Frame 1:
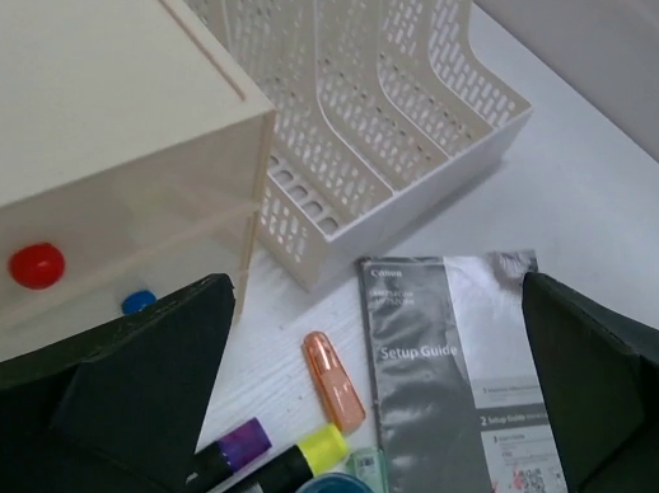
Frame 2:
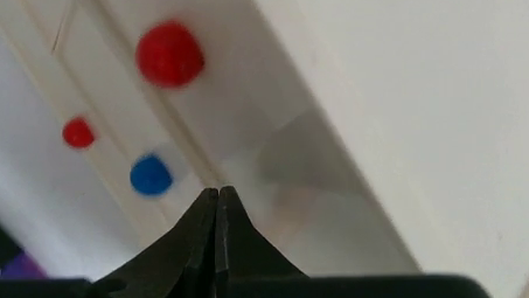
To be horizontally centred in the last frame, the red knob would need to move right.
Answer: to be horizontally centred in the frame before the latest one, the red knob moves right.
